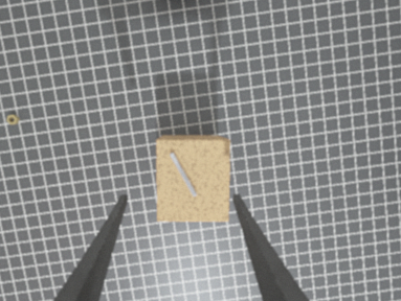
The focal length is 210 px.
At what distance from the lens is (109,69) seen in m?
0.224

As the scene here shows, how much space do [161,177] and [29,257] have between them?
0.212m

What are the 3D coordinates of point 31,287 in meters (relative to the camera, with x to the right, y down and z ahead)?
(-0.209, 0.168, 0.249)

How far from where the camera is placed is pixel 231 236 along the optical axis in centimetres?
26.4

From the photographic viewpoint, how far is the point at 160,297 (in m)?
0.266

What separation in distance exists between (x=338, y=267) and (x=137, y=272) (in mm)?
246

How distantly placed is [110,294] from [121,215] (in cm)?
18.8

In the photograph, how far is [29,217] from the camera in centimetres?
23.7

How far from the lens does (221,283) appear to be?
0.887 feet

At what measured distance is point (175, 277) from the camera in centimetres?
26.4

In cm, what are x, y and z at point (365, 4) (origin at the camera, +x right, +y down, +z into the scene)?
(18.0, -16.1, 24.2)

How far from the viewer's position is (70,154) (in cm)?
23.2

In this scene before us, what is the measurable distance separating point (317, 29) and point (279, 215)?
217 millimetres

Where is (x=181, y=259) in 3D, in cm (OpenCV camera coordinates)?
(-2.5, 13.3, 26.2)

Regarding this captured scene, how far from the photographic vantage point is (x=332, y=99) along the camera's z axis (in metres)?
0.253

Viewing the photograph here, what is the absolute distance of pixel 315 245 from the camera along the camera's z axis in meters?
0.275
